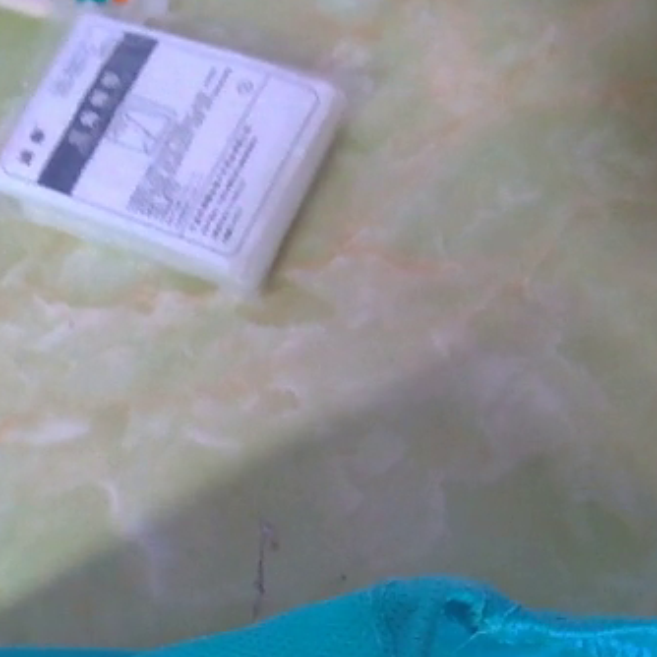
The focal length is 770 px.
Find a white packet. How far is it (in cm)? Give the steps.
Position in the image: (162, 146)
Opposite edges: (133, 249), (198, 40)
Apparent span = sqrt((198 - 133)^2 + (249 - 40)^2) = 219 px
Real span ≈ 6.9 cm
Depth = focal length * real span / apparent span = 770 * 6.9 / 219 = 24.3 cm
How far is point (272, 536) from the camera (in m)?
0.218
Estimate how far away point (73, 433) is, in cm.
23.9
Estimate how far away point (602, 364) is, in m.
0.210
